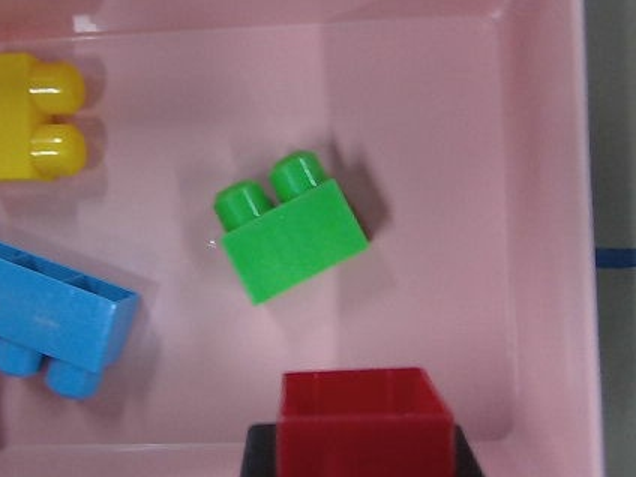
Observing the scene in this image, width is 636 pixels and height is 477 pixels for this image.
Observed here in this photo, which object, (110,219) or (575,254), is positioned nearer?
(575,254)

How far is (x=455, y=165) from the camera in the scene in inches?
14.09

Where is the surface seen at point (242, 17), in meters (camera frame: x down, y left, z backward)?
(-0.112, 0.038, -0.345)

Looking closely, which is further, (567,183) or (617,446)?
(617,446)

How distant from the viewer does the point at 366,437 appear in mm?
127

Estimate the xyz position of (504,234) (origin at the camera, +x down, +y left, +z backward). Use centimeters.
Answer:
(-0.2, -9.6, -35.8)

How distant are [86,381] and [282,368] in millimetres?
99

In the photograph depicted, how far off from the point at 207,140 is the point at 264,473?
0.835 feet

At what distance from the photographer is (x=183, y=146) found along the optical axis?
1.197 feet

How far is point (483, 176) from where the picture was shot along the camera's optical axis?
35.8 centimetres

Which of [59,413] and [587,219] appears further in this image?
[59,413]

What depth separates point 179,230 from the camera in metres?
0.368

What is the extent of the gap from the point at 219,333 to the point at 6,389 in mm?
121

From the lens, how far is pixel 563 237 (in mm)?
282

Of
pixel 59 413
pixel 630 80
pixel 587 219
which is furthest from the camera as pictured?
pixel 59 413

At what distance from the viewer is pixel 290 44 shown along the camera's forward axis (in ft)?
1.177

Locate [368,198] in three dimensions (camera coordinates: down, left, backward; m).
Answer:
(-0.021, -0.026, -0.361)

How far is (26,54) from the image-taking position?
0.335m

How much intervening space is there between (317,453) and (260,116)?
0.848 ft

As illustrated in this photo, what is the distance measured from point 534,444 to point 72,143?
27.0 cm

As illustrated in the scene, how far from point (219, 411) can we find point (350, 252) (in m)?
0.117

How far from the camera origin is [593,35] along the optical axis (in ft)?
1.160

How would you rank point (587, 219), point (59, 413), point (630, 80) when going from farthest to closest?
point (59, 413)
point (630, 80)
point (587, 219)
